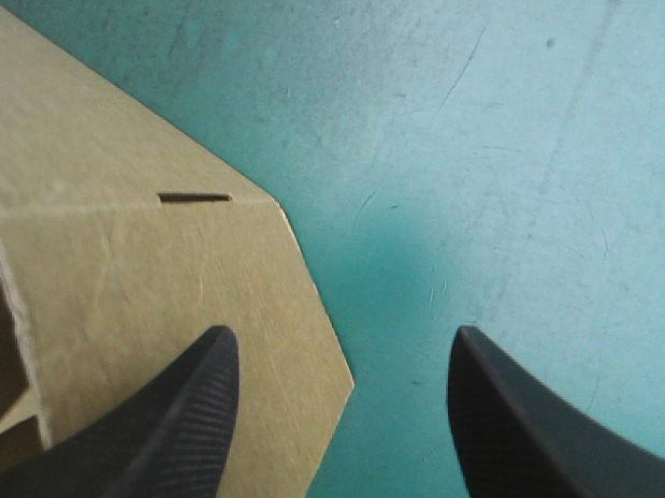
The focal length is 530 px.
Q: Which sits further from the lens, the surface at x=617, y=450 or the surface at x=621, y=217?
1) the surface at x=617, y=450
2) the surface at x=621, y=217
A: 2
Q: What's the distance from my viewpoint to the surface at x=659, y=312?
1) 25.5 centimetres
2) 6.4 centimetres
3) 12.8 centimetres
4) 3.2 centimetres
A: 1
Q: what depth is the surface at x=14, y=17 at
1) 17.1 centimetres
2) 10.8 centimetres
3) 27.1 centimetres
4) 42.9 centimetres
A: 3
